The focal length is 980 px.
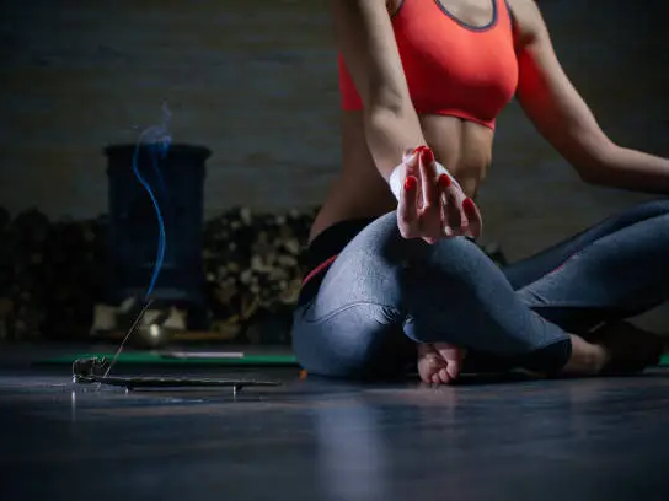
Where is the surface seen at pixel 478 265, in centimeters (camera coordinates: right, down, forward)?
(21, 2, 140)

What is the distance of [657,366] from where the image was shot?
209 cm

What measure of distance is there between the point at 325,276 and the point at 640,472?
0.97m

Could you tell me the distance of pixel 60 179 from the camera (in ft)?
14.3

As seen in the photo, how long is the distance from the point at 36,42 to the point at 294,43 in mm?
1171

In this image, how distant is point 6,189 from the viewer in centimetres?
440

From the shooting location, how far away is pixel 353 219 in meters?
1.69

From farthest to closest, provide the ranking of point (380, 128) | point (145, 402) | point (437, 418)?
point (380, 128), point (145, 402), point (437, 418)

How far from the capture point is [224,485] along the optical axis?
0.63m

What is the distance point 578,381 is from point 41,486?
111cm

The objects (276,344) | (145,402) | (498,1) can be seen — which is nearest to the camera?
(145,402)

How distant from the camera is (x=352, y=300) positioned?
1.47 metres

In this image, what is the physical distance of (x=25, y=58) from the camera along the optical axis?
4433mm

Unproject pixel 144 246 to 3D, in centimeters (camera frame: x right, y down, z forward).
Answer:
(-77, -2, 397)

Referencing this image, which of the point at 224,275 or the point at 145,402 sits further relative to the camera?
the point at 224,275

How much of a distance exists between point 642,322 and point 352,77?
306 cm

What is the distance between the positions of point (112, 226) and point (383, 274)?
2.77 m

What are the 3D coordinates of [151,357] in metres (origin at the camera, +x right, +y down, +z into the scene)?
(-0.48, 0.28, 2.57)

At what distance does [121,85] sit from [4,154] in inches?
24.2

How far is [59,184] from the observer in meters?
4.37

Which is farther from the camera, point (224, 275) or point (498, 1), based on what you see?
point (224, 275)

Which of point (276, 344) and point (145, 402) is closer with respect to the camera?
point (145, 402)

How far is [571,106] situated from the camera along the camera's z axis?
1.94 metres
